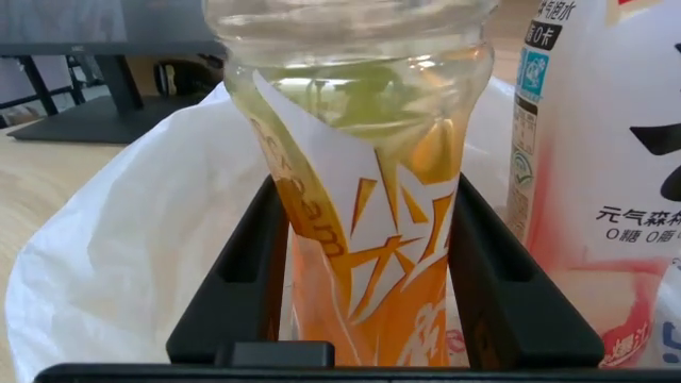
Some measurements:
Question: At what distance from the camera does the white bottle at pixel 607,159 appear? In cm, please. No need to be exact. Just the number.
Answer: 10

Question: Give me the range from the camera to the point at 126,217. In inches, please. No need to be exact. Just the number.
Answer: 6

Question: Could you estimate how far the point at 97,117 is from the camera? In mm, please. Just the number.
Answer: 542

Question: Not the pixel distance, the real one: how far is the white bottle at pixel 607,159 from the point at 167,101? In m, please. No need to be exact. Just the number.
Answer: 0.63

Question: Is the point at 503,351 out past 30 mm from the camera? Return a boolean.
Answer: True

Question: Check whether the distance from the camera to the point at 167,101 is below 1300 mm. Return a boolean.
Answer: True

